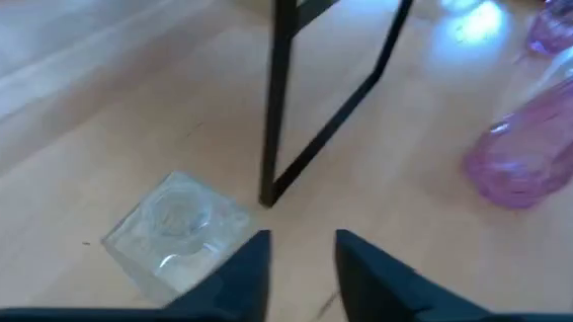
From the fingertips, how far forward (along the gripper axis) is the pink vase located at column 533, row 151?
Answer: 13.2 centimetres
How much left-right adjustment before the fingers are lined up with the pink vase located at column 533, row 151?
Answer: 17.8 centimetres right
